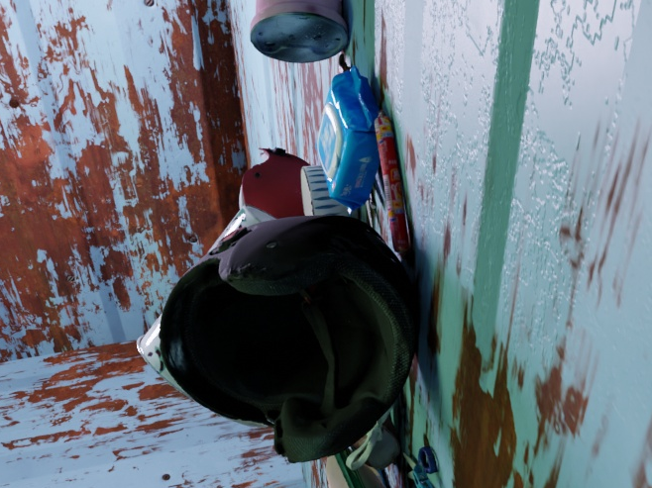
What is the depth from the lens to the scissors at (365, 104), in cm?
113.2
